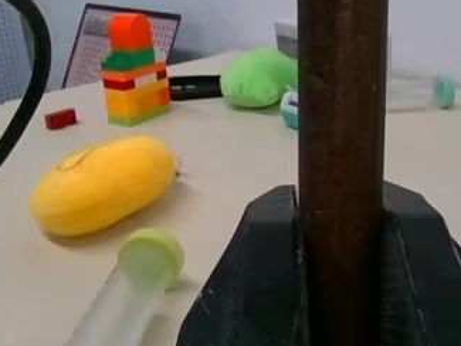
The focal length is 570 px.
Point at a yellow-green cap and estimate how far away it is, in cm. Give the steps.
Pixel: (151, 250)
Opposite edges: (119, 251), (181, 260)
Apparent size = sqrt((181 - 119)^2 + (260 - 251)^2) = 63 px
Real size ≈ 3.4 cm
Depth = focal length * real size / apparent size = 570 * 3.4 / 63 = 30.8 cm
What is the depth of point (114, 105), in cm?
65.4
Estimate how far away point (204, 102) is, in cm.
73.2
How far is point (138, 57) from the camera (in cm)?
65.1
